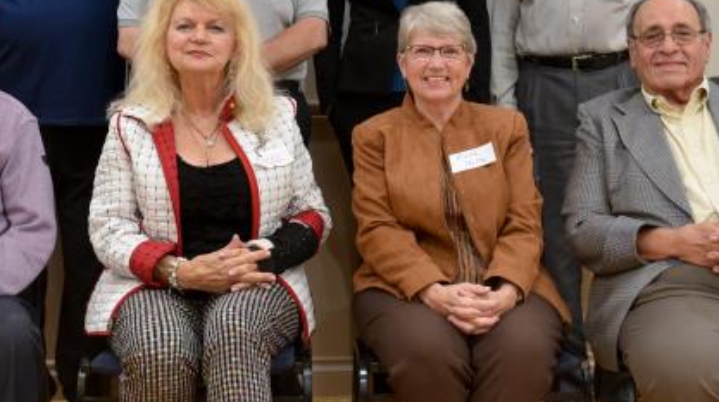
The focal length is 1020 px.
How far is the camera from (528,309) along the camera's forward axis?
240cm

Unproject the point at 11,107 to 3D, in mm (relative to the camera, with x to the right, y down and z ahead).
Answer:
(-844, -226, 2474)

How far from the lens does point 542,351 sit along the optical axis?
7.52 feet

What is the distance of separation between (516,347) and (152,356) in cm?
78

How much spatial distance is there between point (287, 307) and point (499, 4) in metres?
1.39

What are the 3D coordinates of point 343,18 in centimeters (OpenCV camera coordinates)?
(-5, -60, 335)

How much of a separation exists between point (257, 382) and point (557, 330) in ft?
2.36

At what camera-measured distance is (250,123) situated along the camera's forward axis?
2442 mm

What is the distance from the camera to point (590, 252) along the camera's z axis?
2.44 metres

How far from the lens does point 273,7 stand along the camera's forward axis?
2.99 meters

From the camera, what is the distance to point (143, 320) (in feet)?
7.34

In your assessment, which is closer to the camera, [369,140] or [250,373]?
[250,373]

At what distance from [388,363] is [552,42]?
1.30 meters

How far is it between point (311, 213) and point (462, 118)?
0.45 meters

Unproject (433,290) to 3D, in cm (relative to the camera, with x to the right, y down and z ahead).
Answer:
(17, 21, 239)

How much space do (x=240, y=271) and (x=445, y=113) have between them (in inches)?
26.7

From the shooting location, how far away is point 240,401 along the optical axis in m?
2.14

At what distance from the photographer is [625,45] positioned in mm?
3125

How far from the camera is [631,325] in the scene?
2.33 m
